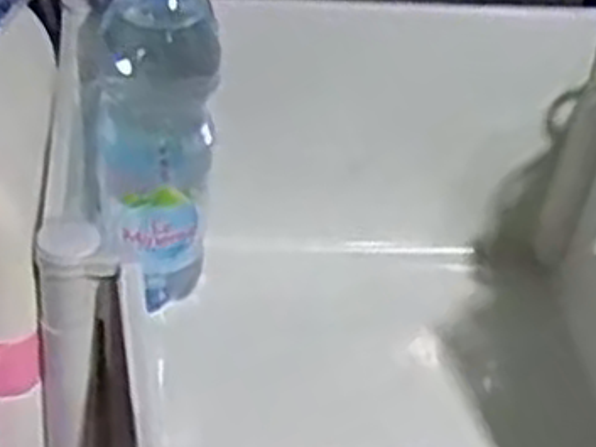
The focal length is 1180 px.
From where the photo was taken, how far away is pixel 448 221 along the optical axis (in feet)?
2.637

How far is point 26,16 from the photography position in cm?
54.9

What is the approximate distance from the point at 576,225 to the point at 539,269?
0.045m

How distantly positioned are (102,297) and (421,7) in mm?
285

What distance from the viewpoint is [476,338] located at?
2.662 feet

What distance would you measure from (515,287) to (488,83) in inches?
5.55

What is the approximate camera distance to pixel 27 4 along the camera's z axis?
22.29 inches

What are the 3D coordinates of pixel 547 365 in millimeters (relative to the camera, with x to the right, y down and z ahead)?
(171, 97, 816)

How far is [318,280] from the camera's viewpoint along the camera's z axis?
0.800m

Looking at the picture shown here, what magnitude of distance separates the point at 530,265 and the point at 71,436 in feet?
1.122

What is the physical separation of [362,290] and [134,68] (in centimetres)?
24.4

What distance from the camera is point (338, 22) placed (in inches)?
27.19

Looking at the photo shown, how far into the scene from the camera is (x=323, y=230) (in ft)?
2.629

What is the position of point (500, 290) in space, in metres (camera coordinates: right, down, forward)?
(0.132, 0.044, 0.781)

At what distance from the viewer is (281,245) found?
30.70 inches

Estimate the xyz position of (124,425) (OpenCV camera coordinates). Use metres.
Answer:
(-0.086, 0.100, 0.580)

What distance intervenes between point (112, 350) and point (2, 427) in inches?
2.70

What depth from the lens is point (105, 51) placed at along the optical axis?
2.103ft
